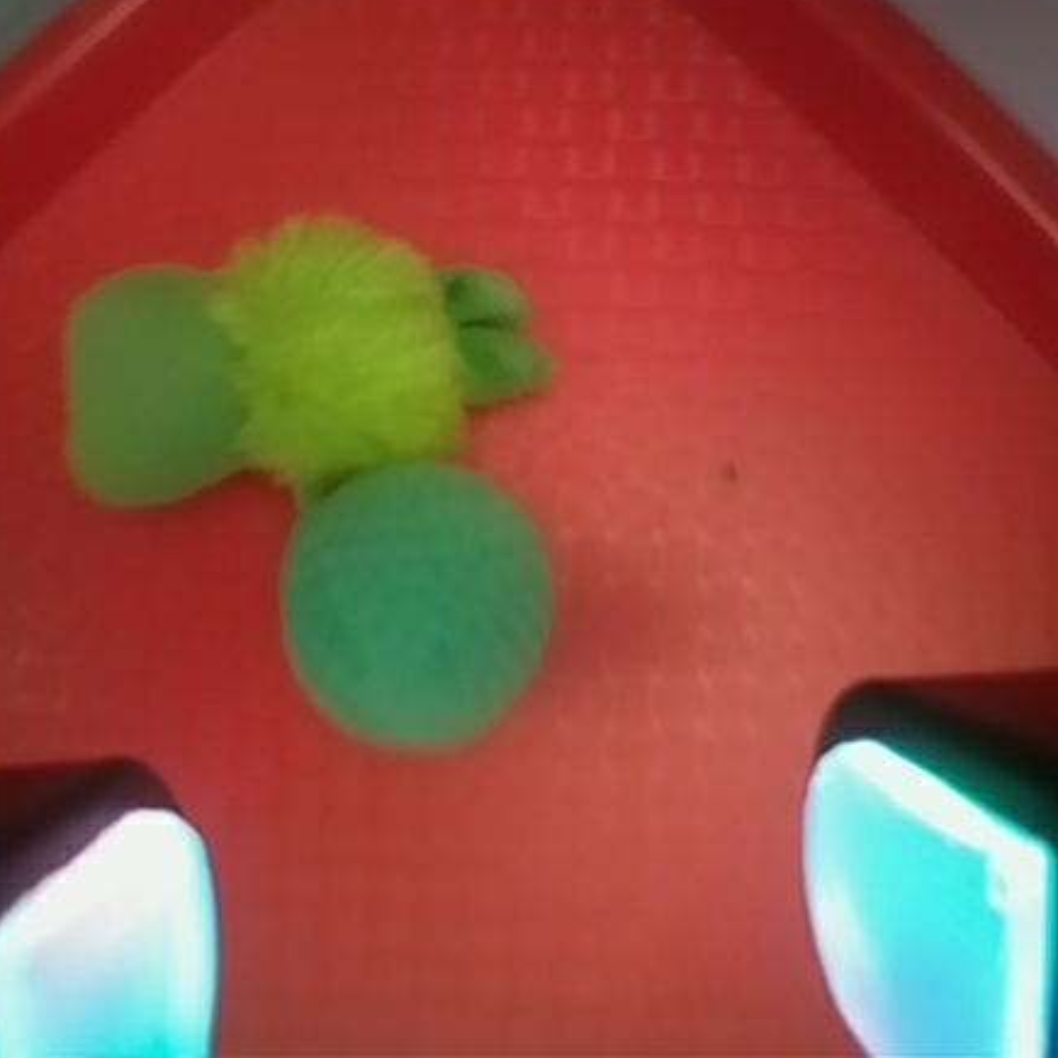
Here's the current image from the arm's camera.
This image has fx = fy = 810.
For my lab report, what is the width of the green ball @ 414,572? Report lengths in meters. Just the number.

0.037

